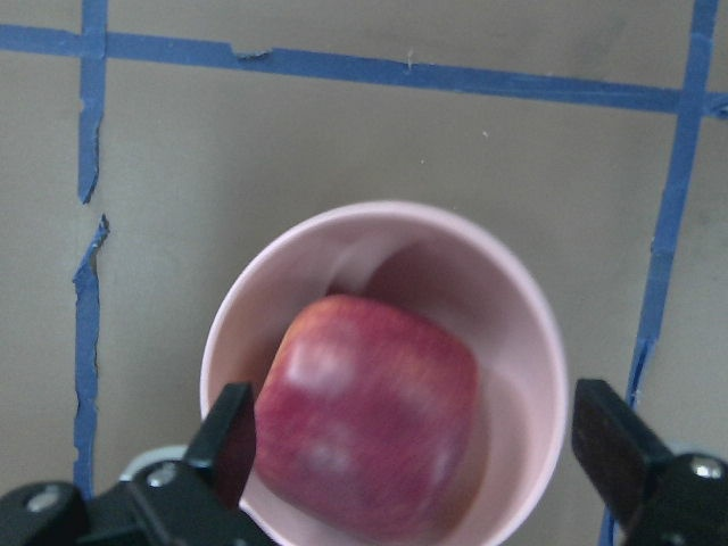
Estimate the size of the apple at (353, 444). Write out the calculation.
Physical size ≈ 7.6 cm
Opposite edges: (322, 520), (408, 312)
Size in the image = √((408 - 322)² + (520 - 312)²) = 225 px
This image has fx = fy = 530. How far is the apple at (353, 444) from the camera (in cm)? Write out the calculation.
Distance = focal length · physical size / size in the image = 530 · 7.6 / 225 = 17.9 cm
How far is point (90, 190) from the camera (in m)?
0.22
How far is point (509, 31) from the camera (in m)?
0.21
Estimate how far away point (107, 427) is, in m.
0.23
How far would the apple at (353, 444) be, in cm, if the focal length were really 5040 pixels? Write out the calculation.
Distance = focal length · physical size / size in the image = 5040 · 7.6 / 225 = 170.2 cm
